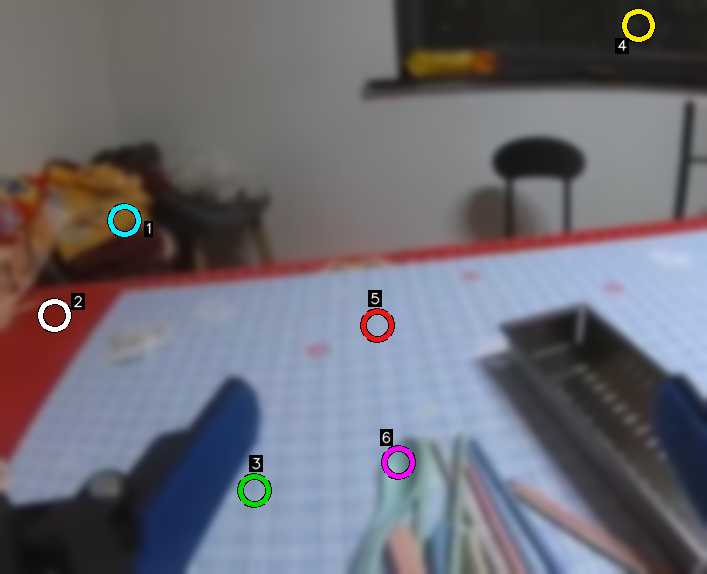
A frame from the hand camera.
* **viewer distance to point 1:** 88.2 cm
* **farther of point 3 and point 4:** point 4
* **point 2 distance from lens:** 63.7 cm
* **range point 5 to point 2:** 48.8 cm
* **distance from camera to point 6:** 35.5 cm
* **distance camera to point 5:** 53.7 cm
